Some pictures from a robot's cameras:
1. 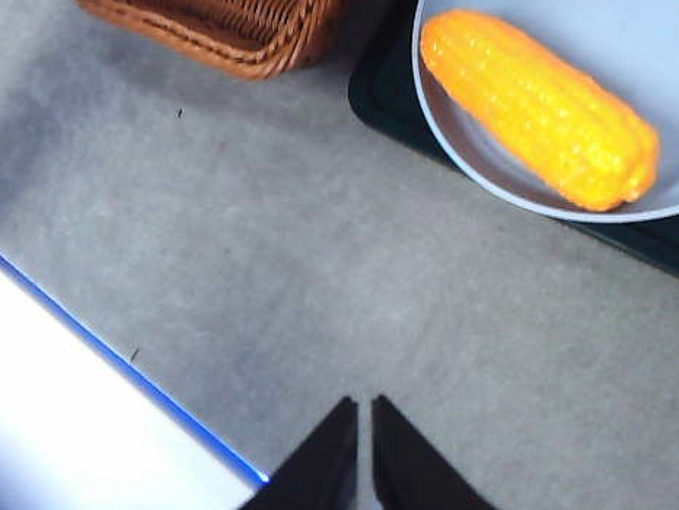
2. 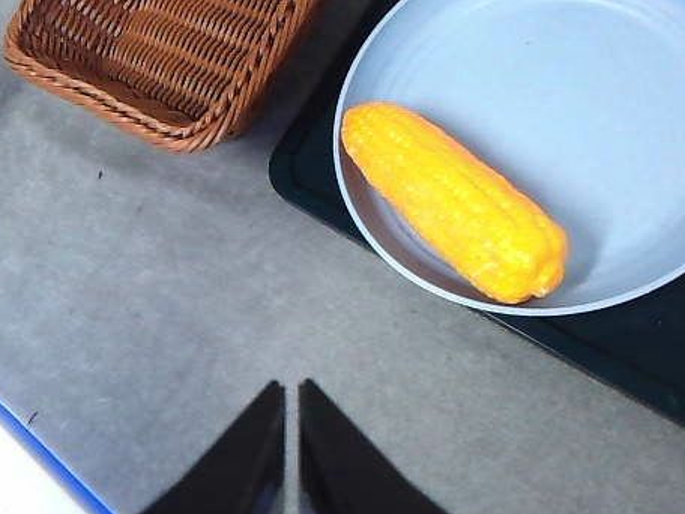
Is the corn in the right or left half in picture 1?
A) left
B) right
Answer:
B)
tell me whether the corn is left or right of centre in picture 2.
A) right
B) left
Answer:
A)
